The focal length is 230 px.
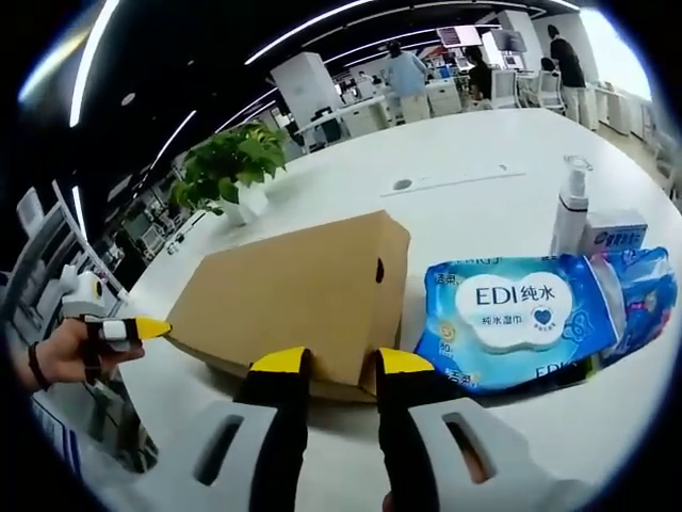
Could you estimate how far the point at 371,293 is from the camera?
13.5 cm

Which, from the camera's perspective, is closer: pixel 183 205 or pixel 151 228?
pixel 183 205

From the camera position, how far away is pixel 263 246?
0.222 metres

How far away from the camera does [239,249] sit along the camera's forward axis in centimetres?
24.6

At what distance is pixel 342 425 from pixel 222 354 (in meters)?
0.119

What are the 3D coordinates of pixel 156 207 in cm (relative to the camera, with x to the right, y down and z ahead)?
(-476.9, -114.9, 423.2)

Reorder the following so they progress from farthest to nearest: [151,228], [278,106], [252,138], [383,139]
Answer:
1. [278,106]
2. [151,228]
3. [383,139]
4. [252,138]

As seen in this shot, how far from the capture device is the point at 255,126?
20.94 inches

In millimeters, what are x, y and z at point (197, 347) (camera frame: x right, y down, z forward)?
(-136, 89, 167)

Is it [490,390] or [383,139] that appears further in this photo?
[383,139]

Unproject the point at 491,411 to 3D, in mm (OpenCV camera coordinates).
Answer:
(116, 123, 112)

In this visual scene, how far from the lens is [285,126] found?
4780 millimetres

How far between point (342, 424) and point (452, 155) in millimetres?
544

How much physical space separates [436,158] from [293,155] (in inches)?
177.08

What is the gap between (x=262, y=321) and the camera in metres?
0.157

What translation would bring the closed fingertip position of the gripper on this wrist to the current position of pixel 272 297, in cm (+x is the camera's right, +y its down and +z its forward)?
(-6.6, -2.0, 4.2)

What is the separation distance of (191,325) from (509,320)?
29.7 cm

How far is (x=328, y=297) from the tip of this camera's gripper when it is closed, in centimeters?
3.8

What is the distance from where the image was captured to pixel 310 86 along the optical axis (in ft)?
12.506

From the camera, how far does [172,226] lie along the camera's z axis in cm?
419.9

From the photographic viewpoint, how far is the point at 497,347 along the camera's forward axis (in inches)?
4.75

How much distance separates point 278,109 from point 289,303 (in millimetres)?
5928

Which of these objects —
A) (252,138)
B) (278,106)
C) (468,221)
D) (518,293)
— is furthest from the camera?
(278,106)

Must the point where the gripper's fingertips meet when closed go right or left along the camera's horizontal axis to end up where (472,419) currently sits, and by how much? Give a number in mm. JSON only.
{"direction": "right", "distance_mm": 29}

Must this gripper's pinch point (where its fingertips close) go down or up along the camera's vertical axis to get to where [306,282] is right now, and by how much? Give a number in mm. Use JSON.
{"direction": "up", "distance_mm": 33}

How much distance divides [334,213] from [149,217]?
606.7 centimetres

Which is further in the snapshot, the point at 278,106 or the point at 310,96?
the point at 278,106
